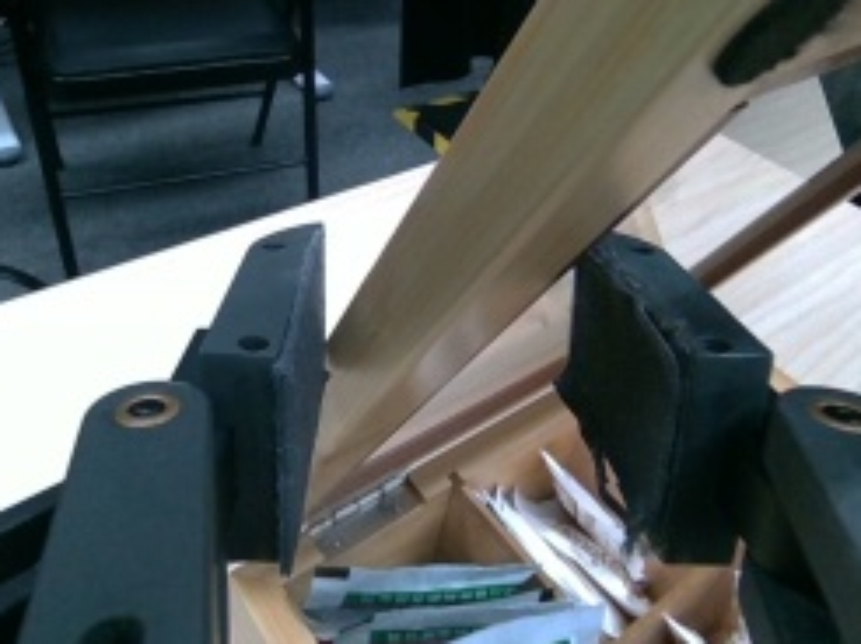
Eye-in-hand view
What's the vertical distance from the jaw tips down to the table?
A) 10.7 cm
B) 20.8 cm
B)
